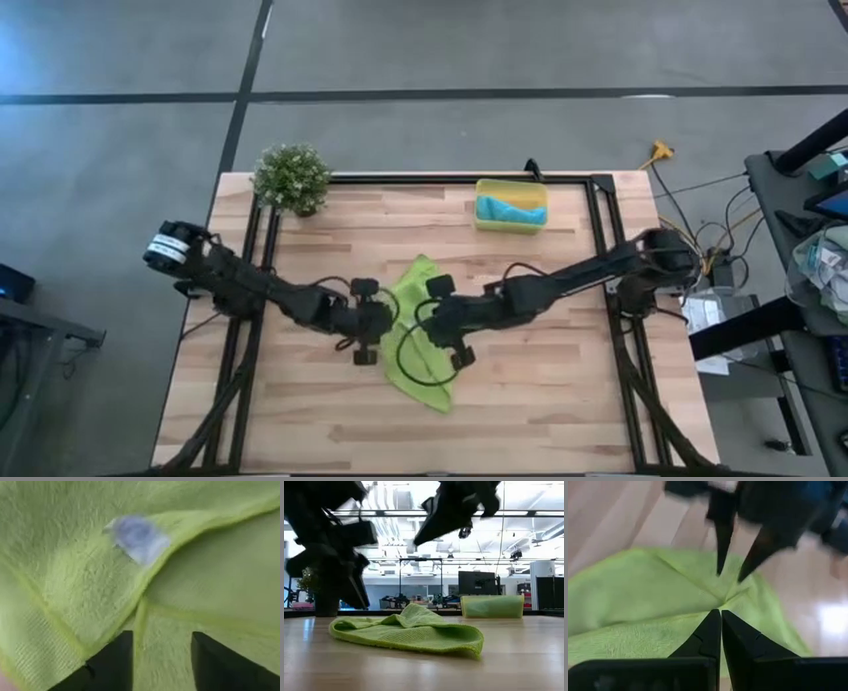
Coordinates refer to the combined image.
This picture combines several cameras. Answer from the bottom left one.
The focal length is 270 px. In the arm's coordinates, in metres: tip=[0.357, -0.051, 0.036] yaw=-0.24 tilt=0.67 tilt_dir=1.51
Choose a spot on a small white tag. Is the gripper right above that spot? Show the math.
Small white tag: at (136, 536)
Going straight down, the gripper lands at: (167, 650)
Error right in the image ~ -0.015 m
Error up in the image ~ 0.061 m
Image right, in the arm's axes = (cos(yaw), sin(yaw)) = (cos(-0.24), sin(-0.24)) = (0.971, -0.238)
Image up, in the arm's axes = (-sin(yaw), cos(yaw)) = (0.238, 0.971)
Move = error right * image right + error up * image up = -0.015 * (0.971, -0.238) + 0.061 * (0.238, 0.971) = (0.000, 0.063) m
New position = tip + move = (0.357, -0.051) + (0.000, 0.063) = (0.357, 0.012) m
Distance to move = sqrt(0.000**2 + 0.063**2) = 0.063 m
Lined up (within 0.02 m)? 0.063 >= 0.02, so no
